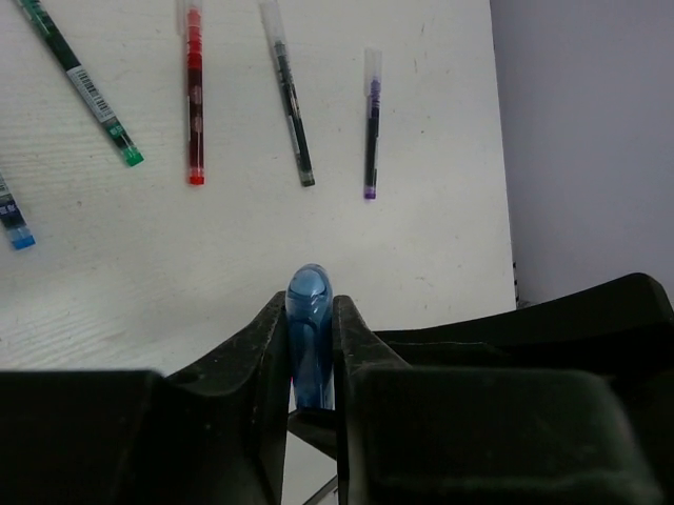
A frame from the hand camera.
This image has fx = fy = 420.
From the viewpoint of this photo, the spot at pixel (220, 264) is 29.8 centimetres away.
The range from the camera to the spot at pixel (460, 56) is 49.6 centimetres.
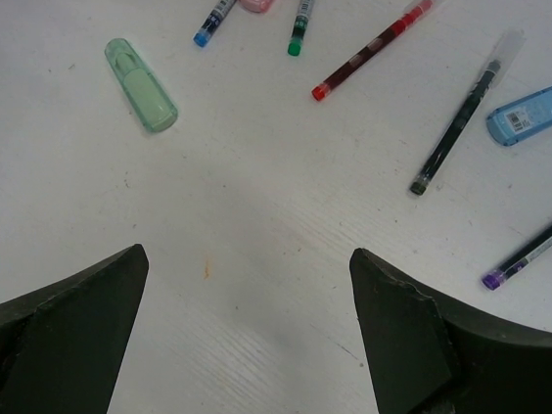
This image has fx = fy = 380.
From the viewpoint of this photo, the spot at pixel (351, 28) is 29.7 centimetres away.
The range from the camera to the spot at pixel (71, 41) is 31.1 centimetres.
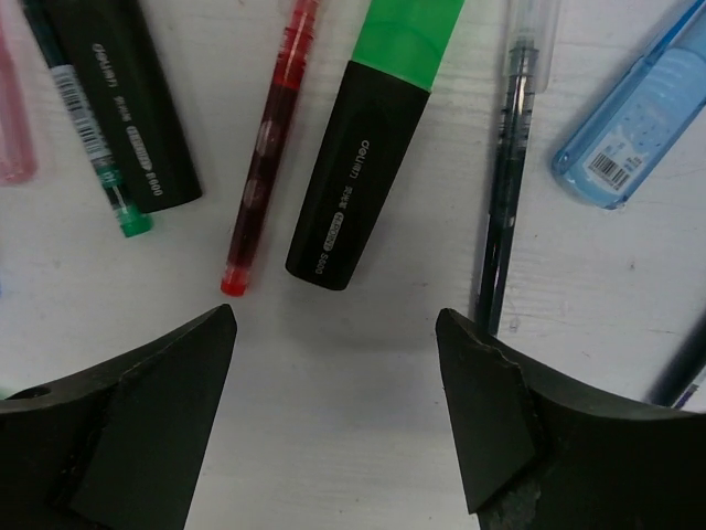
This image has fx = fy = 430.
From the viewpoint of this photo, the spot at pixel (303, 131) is 14.8 centimetres away.
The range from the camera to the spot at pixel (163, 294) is 17.0 centimetres.
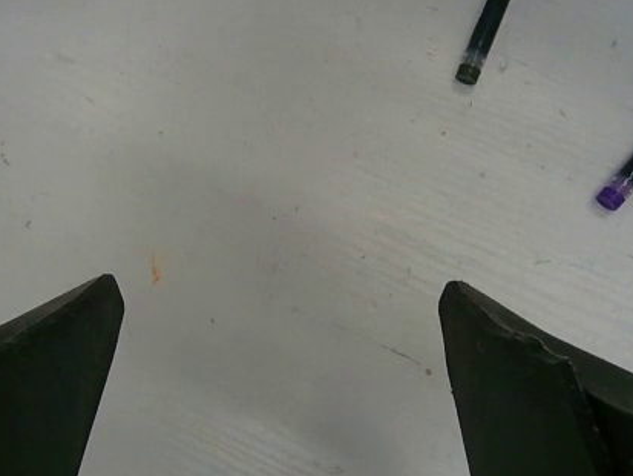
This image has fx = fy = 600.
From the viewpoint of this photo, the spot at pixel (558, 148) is 24.8 centimetres away.
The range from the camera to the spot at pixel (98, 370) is 13.7 centimetres.
